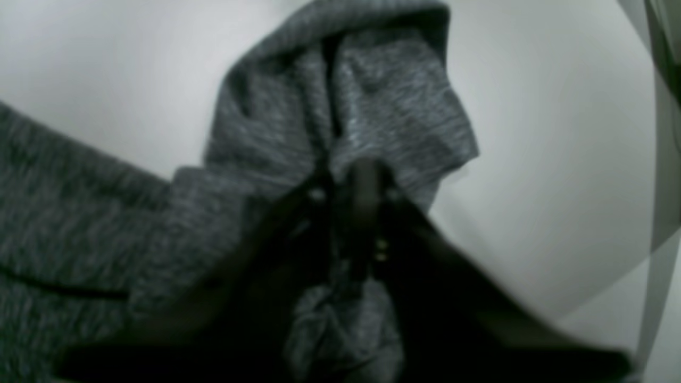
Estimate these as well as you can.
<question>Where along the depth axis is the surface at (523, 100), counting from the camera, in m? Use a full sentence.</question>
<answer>The surface at (523, 100) has a depth from the camera of 0.193 m.</answer>
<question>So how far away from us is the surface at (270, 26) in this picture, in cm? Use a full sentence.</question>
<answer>The surface at (270, 26) sits 11.5 cm from the camera.</answer>
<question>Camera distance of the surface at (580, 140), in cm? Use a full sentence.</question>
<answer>From where the picture was taken, the surface at (580, 140) is about 23.0 cm away.</answer>
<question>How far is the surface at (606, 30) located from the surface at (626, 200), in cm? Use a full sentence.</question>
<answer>The vector from the surface at (606, 30) to the surface at (626, 200) has a length of 16.0 cm.</answer>
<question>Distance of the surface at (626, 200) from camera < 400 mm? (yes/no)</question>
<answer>yes</answer>
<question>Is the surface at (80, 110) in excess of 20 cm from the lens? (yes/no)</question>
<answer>no</answer>
